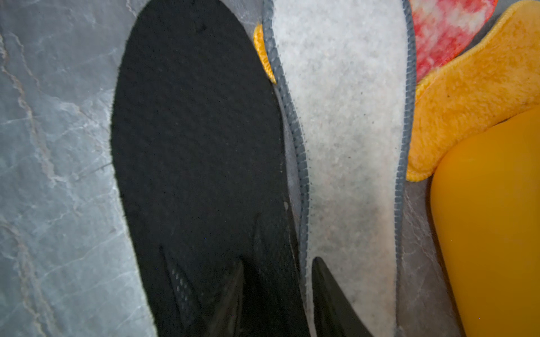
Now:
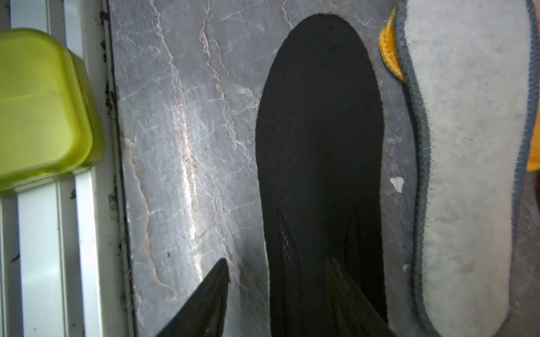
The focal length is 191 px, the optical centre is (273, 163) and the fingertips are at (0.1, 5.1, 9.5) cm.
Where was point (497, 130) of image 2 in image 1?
[375, 145]
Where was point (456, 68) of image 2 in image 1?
[329, 76]
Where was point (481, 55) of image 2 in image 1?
[355, 60]
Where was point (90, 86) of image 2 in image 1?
out of view
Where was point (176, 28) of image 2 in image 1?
out of view
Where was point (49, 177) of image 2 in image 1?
out of view
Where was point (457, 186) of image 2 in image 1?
[338, 210]
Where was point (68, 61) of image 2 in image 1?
out of view
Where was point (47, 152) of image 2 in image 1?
out of view
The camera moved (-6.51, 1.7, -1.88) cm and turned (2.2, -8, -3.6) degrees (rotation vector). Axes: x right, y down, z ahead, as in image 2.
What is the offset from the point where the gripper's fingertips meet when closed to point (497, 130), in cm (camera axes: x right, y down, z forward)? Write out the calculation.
Same point in image 1: (375, 145)
Lens distortion: small
Corrected for the turn = (375, 145) rotated by (-2.2, 8, 3.6) degrees = (413, 159)
Shift in x = 413 − 497 = -84 px
Pixels from centre = 413 − 273 = 140 px
Depth = (focal length × move right − pixels from centre × move ahead) ÷ shift = (191 × (-6.51) − 140 × (-1.88)) ÷ (-84) = (-1243.41 − (-263.2)) ÷ (-84) = -980.21 ÷ (-84) = 11.7 cm
Right of the camera = (x − centre x) × depth ÷ focal length = (497 − 273) × 11.7 ÷ 191 = 13.7 cm
Down from the camera = (y − centre y) × depth ÷ focal length = (130 − 163) × 11.7 ÷ 191 = -2.0 cm
Offset = (right, down, depth) − fingertips = (13.7, -2.0, 11.7) − (0.1, 5.1, 9.5) = (13.6, -7.1, 2.2) cm
Between the fingers? no
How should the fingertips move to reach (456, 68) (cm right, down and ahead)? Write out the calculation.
Same point in image 1: (329, 76)
Lens distortion: small
Corrected for the turn = (329, 76) rotated by (-2.2, 8, 3.6) degrees = (364, 85)
Shift in x = 364 − 456 = -92 px
Pixels from centre = 364 − 273 = 91 px
Depth = (focal length × move right − pixels from centre × move ahead) ÷ shift = (191 × (-6.51) − 91 × (-1.88)) ÷ (-92) = (-1243.41 − (-171.08)) ÷ (-92) = -1072.33 ÷ (-92) = 11.7 cm
Right of the camera ≈ 11.3 cm
Down from the camera ≈ -5.4 cm
Offset = (right, down, depth) − fingertips = (11.3, -5.4, 11.7) − (0.1, 5.1, 9.5) = (11.2, -10.5, 2.2) cm
Between the fingers? no
